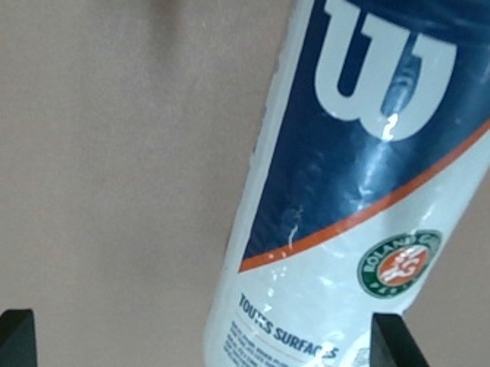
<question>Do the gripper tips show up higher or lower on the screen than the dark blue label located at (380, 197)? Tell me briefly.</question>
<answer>The gripper tips are lower in the image.</answer>
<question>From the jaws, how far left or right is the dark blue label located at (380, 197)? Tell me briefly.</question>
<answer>5.0 cm to the right, roughly.</answer>
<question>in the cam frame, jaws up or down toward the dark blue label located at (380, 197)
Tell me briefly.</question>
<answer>Direction: up.</answer>
